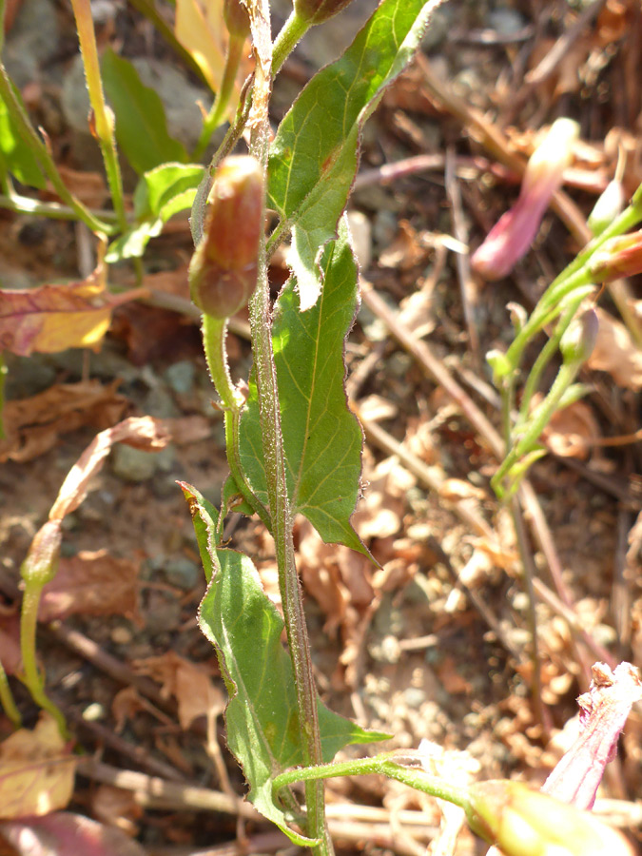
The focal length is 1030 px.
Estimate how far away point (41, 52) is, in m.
0.203
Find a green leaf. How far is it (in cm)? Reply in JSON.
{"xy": [314, 403], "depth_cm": 13.1}
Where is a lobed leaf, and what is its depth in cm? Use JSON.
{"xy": [258, 673], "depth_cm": 12.9}
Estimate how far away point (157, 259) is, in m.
0.204
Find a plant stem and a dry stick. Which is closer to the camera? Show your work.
Plant stem: pixel (284, 532), depth ≈ 12.7 cm
Dry stick: pixel (486, 433), depth ≈ 21.7 cm
Compare the depths: 12.7 < 21.7
Closer: plant stem
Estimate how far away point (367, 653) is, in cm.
19.4
